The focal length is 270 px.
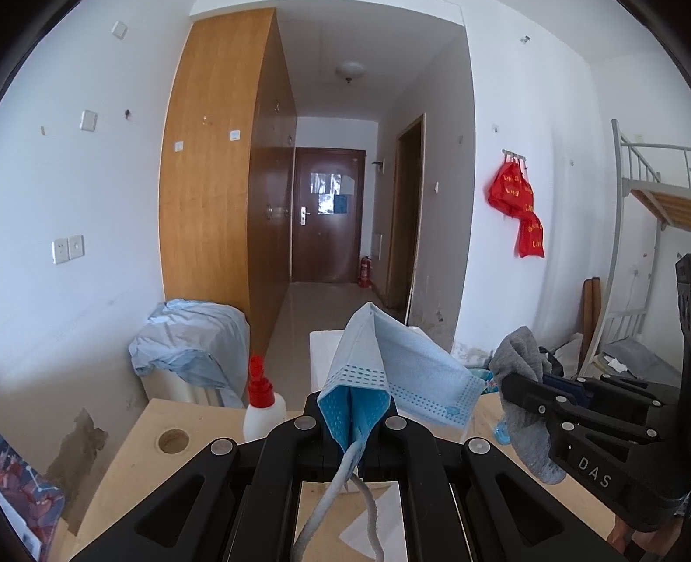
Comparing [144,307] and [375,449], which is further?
[144,307]

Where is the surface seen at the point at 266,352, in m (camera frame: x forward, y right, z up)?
(2.025, -0.626, -0.559)

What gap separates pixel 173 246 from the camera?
4.480 ft

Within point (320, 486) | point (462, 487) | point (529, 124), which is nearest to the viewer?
point (462, 487)

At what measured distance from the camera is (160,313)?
1.288 metres

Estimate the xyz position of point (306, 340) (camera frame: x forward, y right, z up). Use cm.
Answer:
(225.9, -33.4, -51.1)

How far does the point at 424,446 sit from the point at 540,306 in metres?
2.123

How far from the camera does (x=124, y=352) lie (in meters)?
0.962

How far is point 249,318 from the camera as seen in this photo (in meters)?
1.528

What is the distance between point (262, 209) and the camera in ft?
5.842

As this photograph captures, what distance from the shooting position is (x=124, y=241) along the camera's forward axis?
3.244 ft

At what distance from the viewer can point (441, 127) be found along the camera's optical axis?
1690 mm

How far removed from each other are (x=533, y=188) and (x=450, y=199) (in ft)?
1.981

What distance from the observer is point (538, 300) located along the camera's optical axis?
5.270ft

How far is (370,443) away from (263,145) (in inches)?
73.44

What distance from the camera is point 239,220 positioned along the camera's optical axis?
138.8 cm

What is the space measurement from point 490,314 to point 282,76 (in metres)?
2.496

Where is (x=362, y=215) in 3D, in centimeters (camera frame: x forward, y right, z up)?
(391.7, 25.4, 97.2)

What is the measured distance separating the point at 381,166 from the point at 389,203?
730mm

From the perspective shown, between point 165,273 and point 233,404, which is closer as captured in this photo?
point 233,404

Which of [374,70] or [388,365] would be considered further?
[374,70]

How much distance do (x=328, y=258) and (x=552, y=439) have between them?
396.4 centimetres

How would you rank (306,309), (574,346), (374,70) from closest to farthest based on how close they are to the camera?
(574,346), (374,70), (306,309)
